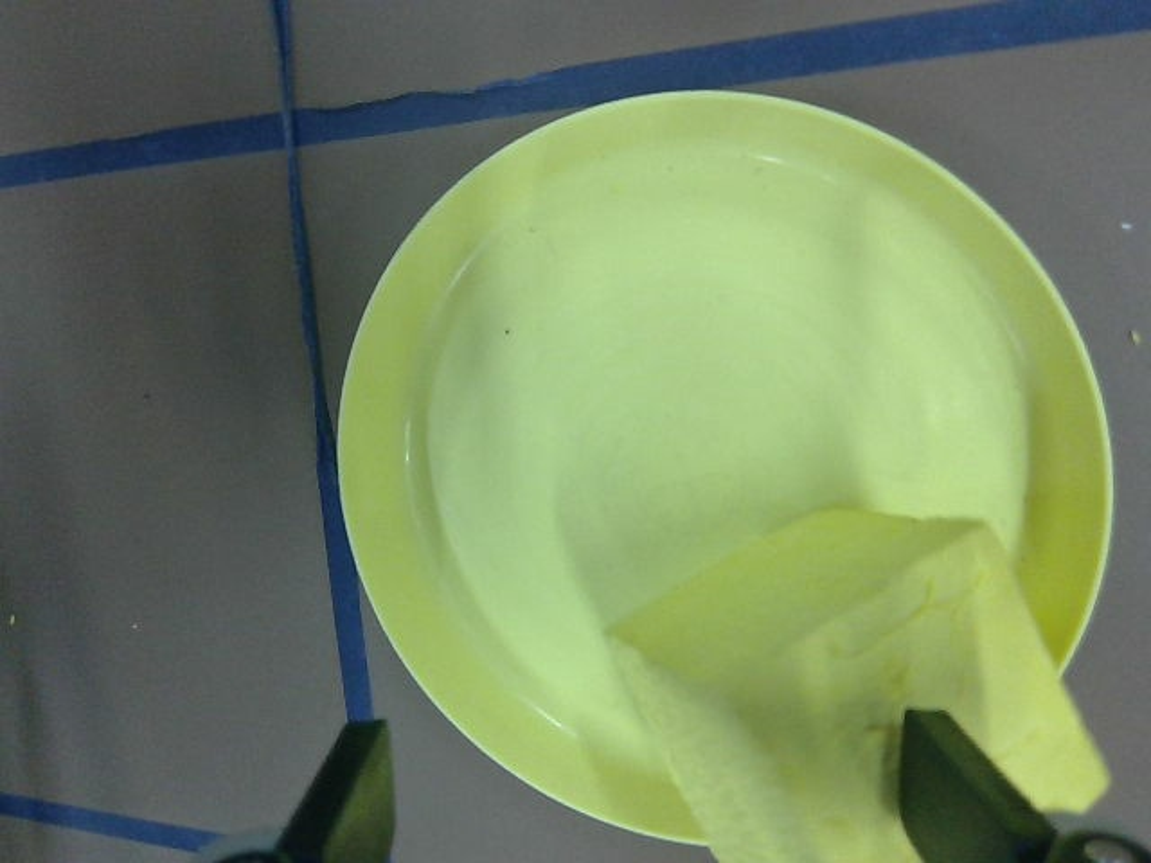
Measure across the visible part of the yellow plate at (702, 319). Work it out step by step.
Real span ≈ 19.2 cm
Edge pixels: (372, 603), (1045, 277)
Apparent span = √((1045 − 372)² + (603 − 277)²) = 748 px
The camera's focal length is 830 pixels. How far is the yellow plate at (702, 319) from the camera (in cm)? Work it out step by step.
Distance = focal length × real span / apparent span = 830 × 19.2 / 748 = 21.3 cm
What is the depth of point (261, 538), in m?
0.271
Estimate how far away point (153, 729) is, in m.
0.304
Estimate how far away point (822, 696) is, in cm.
14.3
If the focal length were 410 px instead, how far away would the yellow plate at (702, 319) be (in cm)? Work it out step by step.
Distance = focal length × real span / apparent span = 410 × 19.2 / 748 = 10.5 cm
